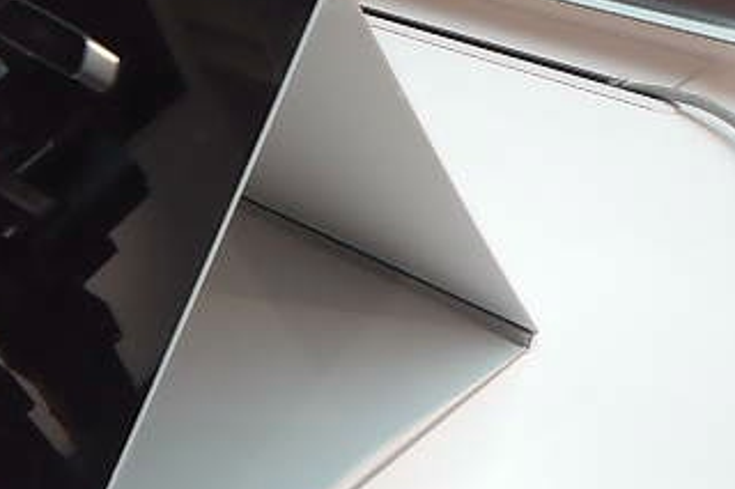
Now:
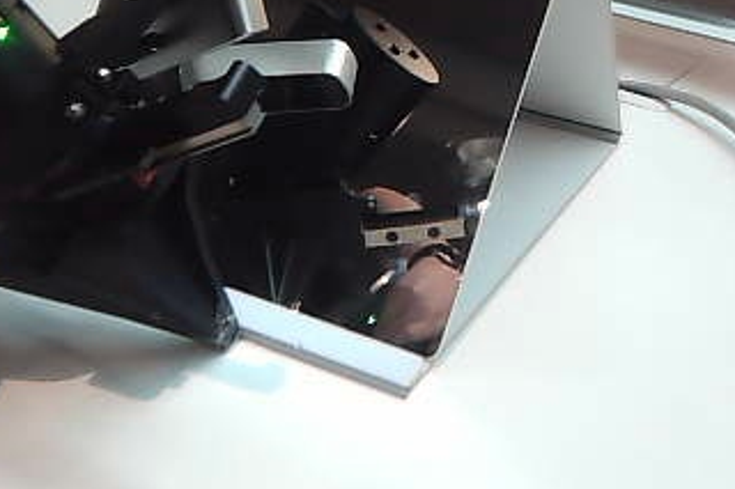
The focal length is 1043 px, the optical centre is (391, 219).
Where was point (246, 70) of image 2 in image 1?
moved
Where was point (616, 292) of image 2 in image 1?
[625, 294]
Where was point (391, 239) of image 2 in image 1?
moved
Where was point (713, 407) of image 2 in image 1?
[722, 409]
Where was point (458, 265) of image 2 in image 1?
moved
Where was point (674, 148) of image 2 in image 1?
[682, 150]
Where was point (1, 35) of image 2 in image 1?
moved
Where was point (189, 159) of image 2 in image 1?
moved
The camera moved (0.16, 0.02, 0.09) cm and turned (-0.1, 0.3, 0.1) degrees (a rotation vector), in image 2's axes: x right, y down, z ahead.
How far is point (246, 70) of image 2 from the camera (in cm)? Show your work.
Same point in image 1: it moved, so can't triangulate
Depth by eye: about 33.0 cm
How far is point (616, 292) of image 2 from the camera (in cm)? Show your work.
Same point in image 1: (625, 294)
Lens distortion: small
Without the rotation = (625, 294) rotated by (0.1, -0.3, -0.1) degrees = (619, 292)
Shift in x = 619 - 616 = 3 px, too small to triangulate
Depth by eye: about 44.1 cm
